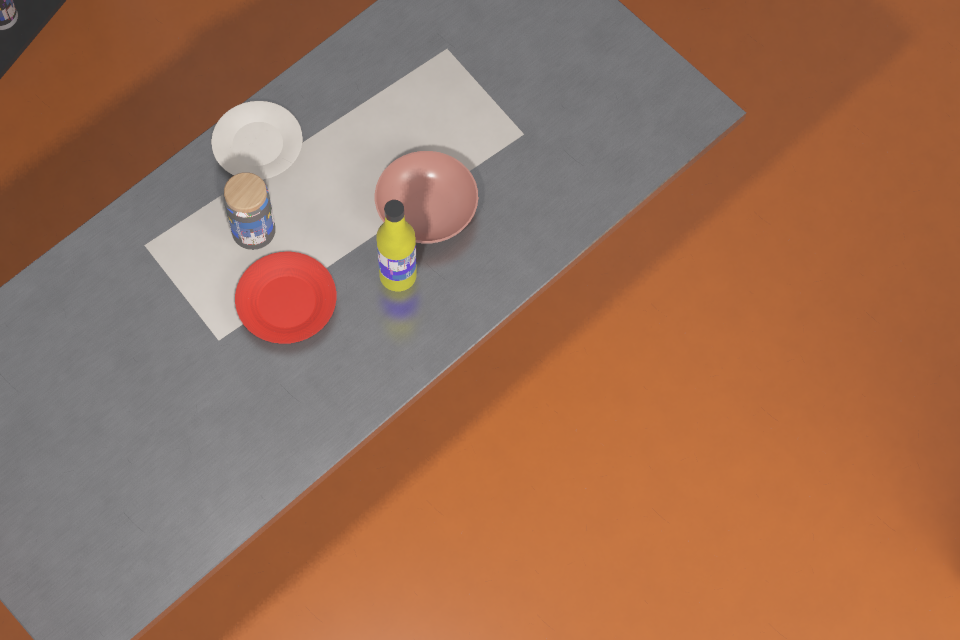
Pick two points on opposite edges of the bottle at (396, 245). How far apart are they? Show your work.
Real size ≈ 5.8 cm
Opposite edges: (377, 247), (415, 244)
Size in pixels = √((415 − 377)² + (247 − 244)²) = 38 px
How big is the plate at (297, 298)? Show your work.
Real size ≈ 15.9 cm
Opposite edges: (235, 298), (335, 298)
Size in pixels = 335 − 235 = 100 px
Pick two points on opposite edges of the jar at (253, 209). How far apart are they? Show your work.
Real size ≈ 7.0 cm
Opposite edges: (227, 215), (271, 206)
Size in pixels = √((271 − 227)² + (215 − 206)²) = 45 px
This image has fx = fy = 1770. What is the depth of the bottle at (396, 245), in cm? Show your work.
Depth = focal length × real size ÷ size in pixels = 1770 × 5.8 ÷ 38 = 270.2 cm
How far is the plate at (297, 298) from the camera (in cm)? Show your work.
Depth = focal length × real size ÷ size in pixels = 1770 × 15.9 ÷ 100 = 281.4 cm
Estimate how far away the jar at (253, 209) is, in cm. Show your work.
Depth = focal length × real size ÷ size in pixels = 1770 × 7.0 ÷ 45 = 275.3 cm
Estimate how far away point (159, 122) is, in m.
3.716
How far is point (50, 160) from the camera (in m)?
3.675
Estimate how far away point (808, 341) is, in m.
3.538
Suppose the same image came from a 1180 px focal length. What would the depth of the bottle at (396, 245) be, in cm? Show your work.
Depth = focal length × real size ÷ size in pixels = 1180 × 5.8 ÷ 38 = 180.1 cm
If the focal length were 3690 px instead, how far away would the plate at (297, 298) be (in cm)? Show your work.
Depth = focal length × real size ÷ size in pixels = 3690 × 15.9 ÷ 100 = 586.7 cm
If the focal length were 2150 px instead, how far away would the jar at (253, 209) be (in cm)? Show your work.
Depth = focal length × real size ÷ size in pixels = 2150 × 7.0 ÷ 45 = 334.4 cm
